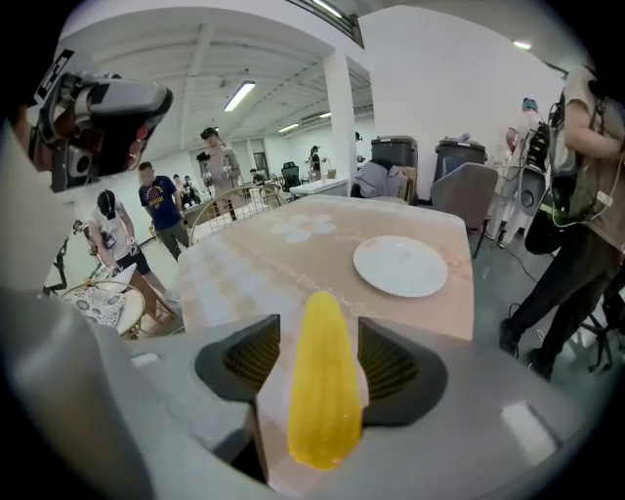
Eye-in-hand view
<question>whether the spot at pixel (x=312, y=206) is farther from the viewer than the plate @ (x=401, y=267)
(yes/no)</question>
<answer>Yes</answer>
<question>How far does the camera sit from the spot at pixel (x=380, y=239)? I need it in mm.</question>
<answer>281 millimeters</answer>
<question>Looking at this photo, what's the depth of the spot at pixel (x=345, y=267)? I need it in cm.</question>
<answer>24.2 centimeters</answer>
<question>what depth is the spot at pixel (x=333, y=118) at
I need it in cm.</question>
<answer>154.4 centimeters</answer>
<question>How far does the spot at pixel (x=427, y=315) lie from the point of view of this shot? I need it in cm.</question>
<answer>14.4 centimeters</answer>
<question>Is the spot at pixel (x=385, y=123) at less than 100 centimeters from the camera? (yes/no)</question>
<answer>No</answer>
